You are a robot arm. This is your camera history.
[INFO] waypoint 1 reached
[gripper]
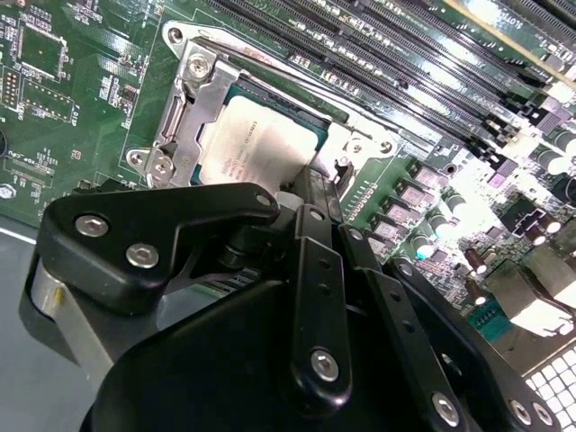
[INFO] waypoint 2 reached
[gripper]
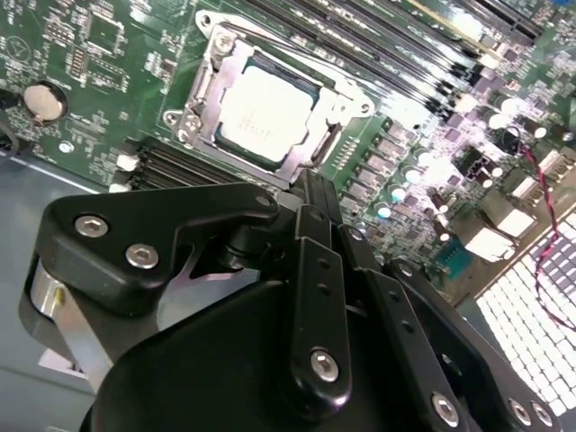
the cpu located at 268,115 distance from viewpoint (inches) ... 7.6
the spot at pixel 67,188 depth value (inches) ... 8.5
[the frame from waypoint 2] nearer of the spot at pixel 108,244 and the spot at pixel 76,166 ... spot at pixel 108,244
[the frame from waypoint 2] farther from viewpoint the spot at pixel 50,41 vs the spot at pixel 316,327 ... spot at pixel 50,41
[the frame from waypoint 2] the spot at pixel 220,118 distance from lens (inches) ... 7.7
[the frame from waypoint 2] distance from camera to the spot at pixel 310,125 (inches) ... 7.8
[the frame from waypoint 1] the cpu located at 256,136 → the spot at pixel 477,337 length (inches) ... 4.1
